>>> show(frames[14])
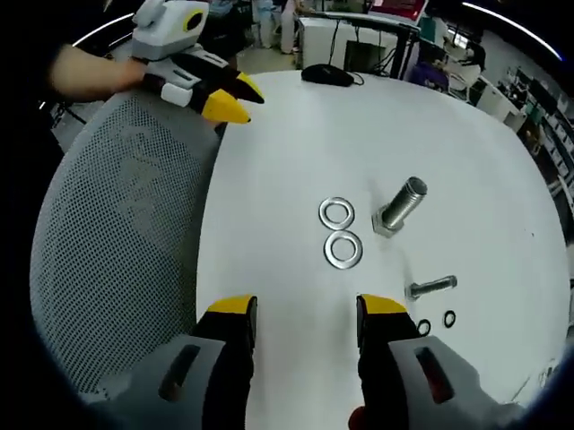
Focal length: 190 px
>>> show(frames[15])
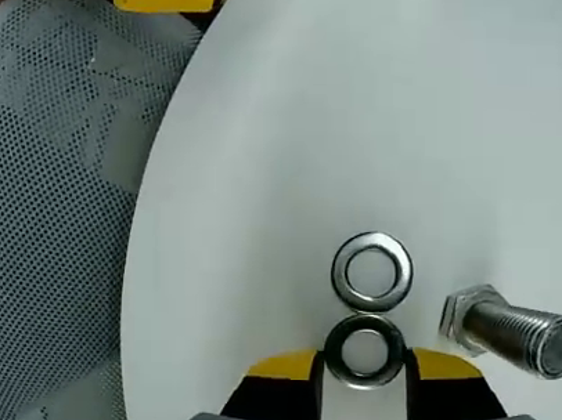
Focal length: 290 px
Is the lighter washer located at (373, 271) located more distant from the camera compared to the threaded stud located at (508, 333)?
Yep
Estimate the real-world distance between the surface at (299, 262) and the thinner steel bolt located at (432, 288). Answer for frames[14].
Close to 11.7cm.
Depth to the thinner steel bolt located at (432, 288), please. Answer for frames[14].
Maybe 11.1cm.
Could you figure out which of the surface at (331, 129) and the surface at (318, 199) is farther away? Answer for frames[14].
The surface at (331, 129) lies farther out.
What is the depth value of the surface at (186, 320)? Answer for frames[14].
About 16.2cm from the camera.
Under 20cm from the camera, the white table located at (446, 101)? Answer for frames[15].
Yep
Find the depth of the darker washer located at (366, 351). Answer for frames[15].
Roughly 11.6cm from the viewpoint.
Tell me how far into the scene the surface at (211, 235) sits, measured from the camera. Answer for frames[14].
Estimated at 17.9cm.
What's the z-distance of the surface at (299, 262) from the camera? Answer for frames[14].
Somewhere near 16.5cm.
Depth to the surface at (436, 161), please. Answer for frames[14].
About 22.2cm.
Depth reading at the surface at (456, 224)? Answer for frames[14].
17.5cm, roughly.
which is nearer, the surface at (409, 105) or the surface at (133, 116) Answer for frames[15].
That would be the surface at (409, 105).
